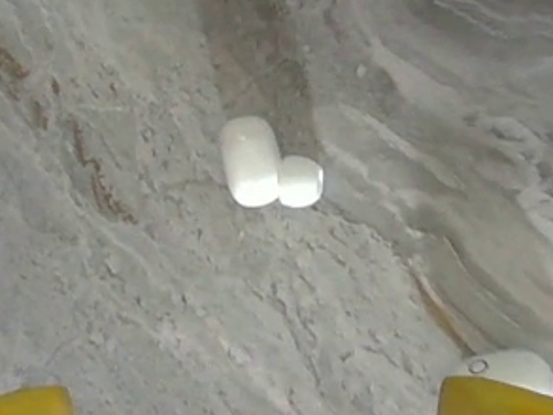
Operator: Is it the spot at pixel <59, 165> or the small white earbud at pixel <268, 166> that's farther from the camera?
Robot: The spot at pixel <59, 165>
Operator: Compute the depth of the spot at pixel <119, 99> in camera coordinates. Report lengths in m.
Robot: Around 0.198 metres
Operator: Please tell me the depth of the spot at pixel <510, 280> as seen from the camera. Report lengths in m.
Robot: Around 0.165 metres
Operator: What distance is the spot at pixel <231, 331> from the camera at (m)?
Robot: Around 0.191 metres
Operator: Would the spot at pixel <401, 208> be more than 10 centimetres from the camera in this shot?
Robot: Yes
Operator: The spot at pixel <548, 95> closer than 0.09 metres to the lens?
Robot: No
